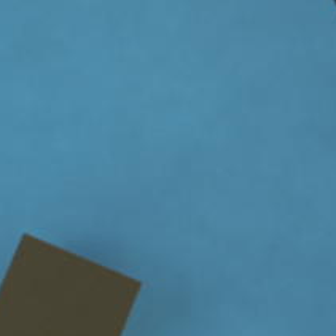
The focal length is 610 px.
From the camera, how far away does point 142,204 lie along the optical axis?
24.8 cm

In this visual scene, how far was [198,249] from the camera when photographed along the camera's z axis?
248 millimetres

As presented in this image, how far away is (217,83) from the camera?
0.881ft

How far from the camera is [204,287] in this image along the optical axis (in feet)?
0.802

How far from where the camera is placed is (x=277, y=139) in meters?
0.267

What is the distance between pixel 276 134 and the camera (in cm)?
26.8
